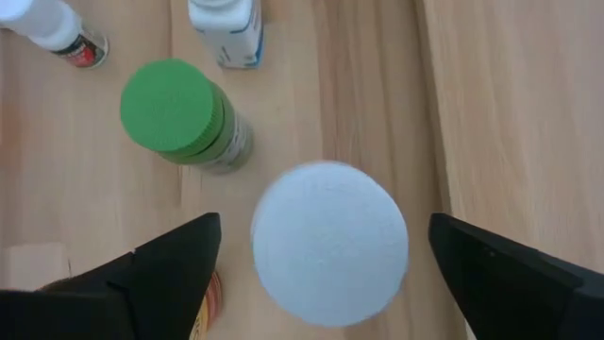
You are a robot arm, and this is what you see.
Operator: If a cloth is pulled across the picture starting from the left edge, which gets covered first: the white cap at (32, 17) or the white bottle at (225, 19)?
A. the white bottle
B. the white cap
Robot: B
Operator: If tape were laid horizontally from the left edge of the picture, which would it reach using less tape, the white bottle at (225, 19) or the white cap at (32, 17)?
A. the white bottle
B. the white cap
Robot: B
